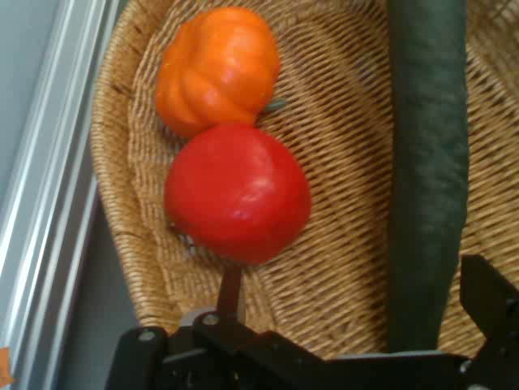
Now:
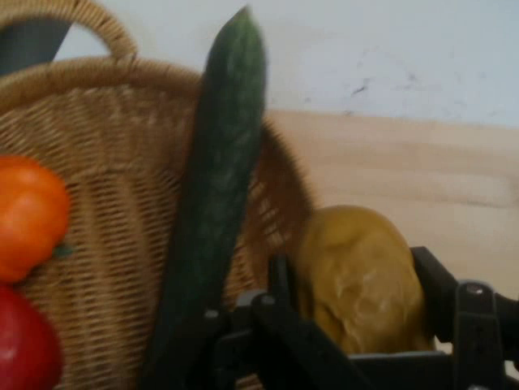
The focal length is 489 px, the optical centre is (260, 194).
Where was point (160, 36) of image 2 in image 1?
out of view
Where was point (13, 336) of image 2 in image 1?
[265, 158]
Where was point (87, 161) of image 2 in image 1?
[274, 18]
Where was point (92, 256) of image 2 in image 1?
[305, 102]
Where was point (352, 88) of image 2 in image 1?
out of view
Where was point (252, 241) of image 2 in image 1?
[481, 34]
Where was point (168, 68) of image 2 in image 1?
out of view
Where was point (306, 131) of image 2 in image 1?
out of view
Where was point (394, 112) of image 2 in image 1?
out of view
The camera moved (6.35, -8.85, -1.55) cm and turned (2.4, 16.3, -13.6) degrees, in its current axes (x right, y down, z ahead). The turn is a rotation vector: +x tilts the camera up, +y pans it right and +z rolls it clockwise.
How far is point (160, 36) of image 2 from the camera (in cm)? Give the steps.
In image 1: out of view, so can't triangulate
Estimated depth: about 41.0 cm
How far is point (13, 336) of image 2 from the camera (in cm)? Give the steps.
In image 1: (265, 158)
Lens distortion: small
With the camera's turn undone = (265, 158) rotated by (-2.4, -16.3, 13.6) degrees = (130, 163)
Disparity in y = 163 - 336 = -173 px
Pixels from centre = 163 - 194 = -31 px
Depth = (focal length * move down - pixels from centre * move ahead) / disparity = (489 * (-8.85) - (-31) * (-1.55)) / (-173) = (-4327.65 - 48.05) / (-173) = -4375.7 / (-173) = 25.3 cm
